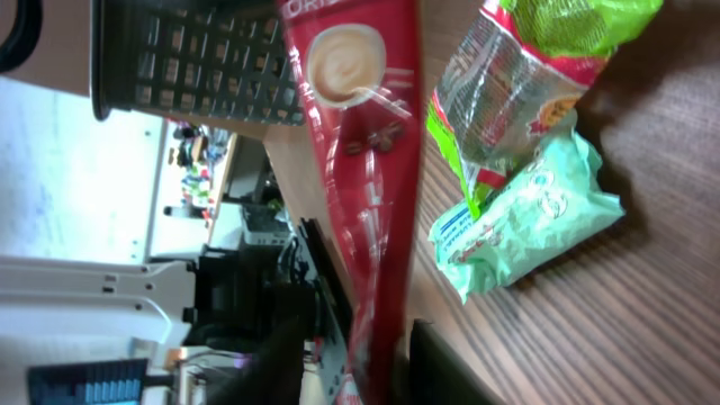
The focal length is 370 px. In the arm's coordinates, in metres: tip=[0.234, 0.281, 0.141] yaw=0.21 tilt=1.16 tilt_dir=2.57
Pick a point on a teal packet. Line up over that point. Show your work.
Teal packet: pixel (551, 209)
Where the gripper would land: (635, 323)
Gap right in the image ≈ -0.013 m
Gap up in the image ≈ 0.054 m
Image right, in the arm's axes = (cos(yaw), sin(yaw)) = (cos(0.21), sin(0.21)) = (0.978, 0.208)
Image up, in the arm's axes = (-sin(yaw), cos(yaw)) = (-0.208, 0.978)
Move = gap right × image right + gap up × image up = -0.013 × (0.978, 0.208) + 0.054 × (-0.208, 0.978) = (-0.024, 0.050) m
Goal = tip + move = (0.234, 0.281) + (-0.024, 0.050) = (0.210, 0.331) m
Length of the move = √((-0.024)² + 0.050²) = 0.055 m
Lined up before the move (within 0.02 m)? 0.055 ≥ 0.02, so no
